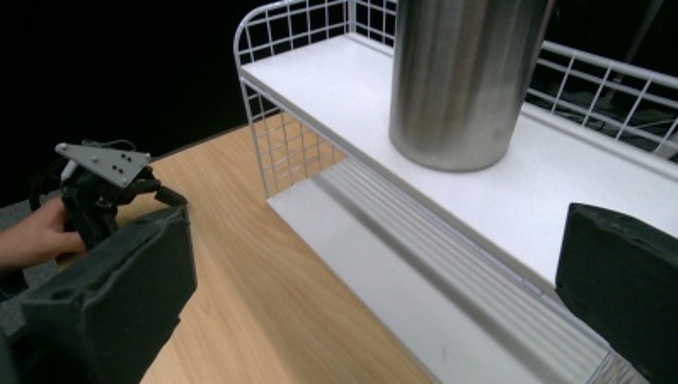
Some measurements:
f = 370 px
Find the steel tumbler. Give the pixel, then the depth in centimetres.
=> column 462, row 67, 20cm
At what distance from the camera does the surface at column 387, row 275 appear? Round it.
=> Approx. 41cm.
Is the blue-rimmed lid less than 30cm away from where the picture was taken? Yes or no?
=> Not in this picture.
